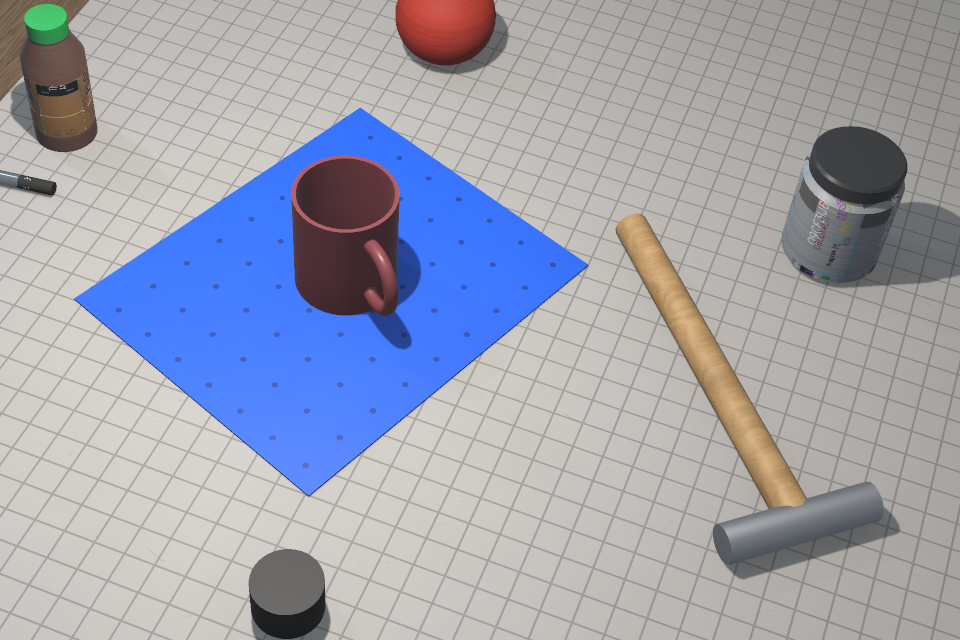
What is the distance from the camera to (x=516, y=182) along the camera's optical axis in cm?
122.8

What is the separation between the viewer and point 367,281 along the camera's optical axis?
1106mm

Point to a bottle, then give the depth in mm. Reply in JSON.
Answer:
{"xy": [57, 81], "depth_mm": 1164}

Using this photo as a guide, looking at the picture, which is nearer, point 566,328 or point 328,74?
point 566,328

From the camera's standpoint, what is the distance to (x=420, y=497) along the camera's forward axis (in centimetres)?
103.4

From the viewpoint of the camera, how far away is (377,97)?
1.280m

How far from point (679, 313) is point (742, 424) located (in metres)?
0.102

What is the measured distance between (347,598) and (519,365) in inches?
8.67

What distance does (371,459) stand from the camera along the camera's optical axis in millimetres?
1051

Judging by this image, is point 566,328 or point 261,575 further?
point 566,328

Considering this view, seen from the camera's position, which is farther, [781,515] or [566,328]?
[566,328]

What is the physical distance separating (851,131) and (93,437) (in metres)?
0.575

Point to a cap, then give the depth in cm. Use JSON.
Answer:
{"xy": [287, 593], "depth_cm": 94.9}

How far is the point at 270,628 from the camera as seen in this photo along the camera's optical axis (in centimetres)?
95.5

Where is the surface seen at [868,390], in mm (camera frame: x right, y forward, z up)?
(275, 1116, -50)

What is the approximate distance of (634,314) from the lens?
1.148m

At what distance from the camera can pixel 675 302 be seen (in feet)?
3.692

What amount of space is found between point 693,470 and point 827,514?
95mm

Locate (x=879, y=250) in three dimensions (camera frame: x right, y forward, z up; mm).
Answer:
(294, 1164, 51)
